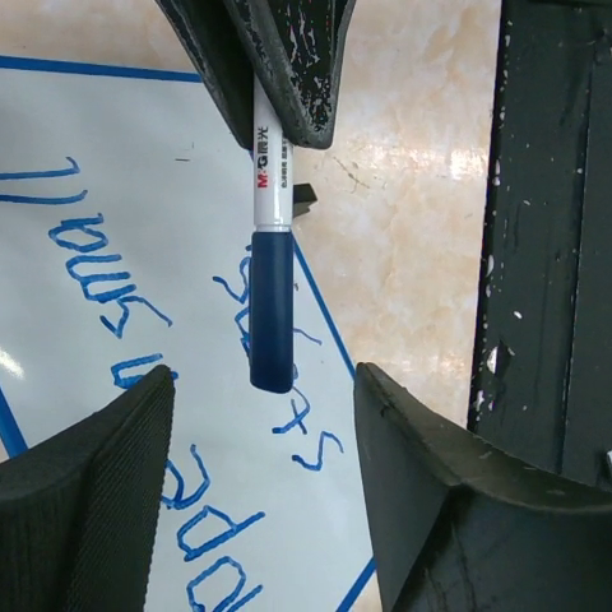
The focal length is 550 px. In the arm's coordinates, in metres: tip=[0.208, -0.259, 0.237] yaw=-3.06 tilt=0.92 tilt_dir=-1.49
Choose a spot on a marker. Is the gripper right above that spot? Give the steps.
Marker: pixel (272, 156)
Where the gripper would land: (263, 377)
Gap right in the image ≈ 0.002 m
Gap up in the image ≈ 0.056 m
Image right, in the arm's axes = (cos(yaw), sin(yaw)) = (cos(-3.06), sin(-3.06)) = (-0.997, -0.082)
Image up, in the arm's axes = (-sin(yaw), cos(yaw)) = (0.082, -0.997)
Move = gap right × image right + gap up × image up = 0.002 × (-0.997, -0.082) + 0.056 × (0.082, -0.997) = (0.003, -0.056) m
New position = tip + move = (0.208, -0.259) + (0.003, -0.056) = (0.211, -0.315) m
Distance to move = √(0.003² + (-0.056)²) = 0.056 m
Lined up (within 0.02 m)? 0.056 ≥ 0.02, so no
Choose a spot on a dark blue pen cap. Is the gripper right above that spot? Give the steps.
Dark blue pen cap: pixel (272, 242)
Where the gripper would land: (263, 377)
Gap right in the image ≈ 0.002 m
Gap up in the image ≈ 0.035 m
Image right, in the arm's axes = (cos(yaw), sin(yaw)) = (cos(-3.06), sin(-3.06)) = (-0.997, -0.082)
Image up, in the arm's axes = (-sin(yaw), cos(yaw)) = (0.082, -0.997)
Move = gap right × image right + gap up × image up = 0.002 × (-0.997, -0.082) + 0.035 × (0.082, -0.997) = (0.001, -0.035) m
New position = tip + move = (0.208, -0.259) + (0.001, -0.035) = (0.209, -0.294) m
Distance to move = √(0.001² + (-0.035)²) = 0.035 m
Lined up (within 0.02 m)? 0.035 ≥ 0.02, so no
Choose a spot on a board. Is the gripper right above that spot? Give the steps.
Board: pixel (65, 168)
Where the gripper would land: (263, 377)
Gap right in the image ≈ -0.085 m
Gap up in the image ≈ 0.083 m
Image right, in the arm's axes = (cos(yaw), sin(yaw)) = (cos(-3.06), sin(-3.06)) = (-0.997, -0.082)
Image up, in the arm's axes = (-sin(yaw), cos(yaw)) = (0.082, -0.997)
Move = gap right × image right + gap up × image up = -0.085 × (-0.997, -0.082) + 0.083 × (0.082, -0.997) = (0.092, -0.076) m
New position = tip + move = (0.208, -0.259) + (0.092, -0.076) = (0.300, -0.335) m
Distance to move = √(0.092² + (-0.076)²) = 0.119 m
Lined up (within 0.02 m)? 0.119 ≥ 0.02, so no
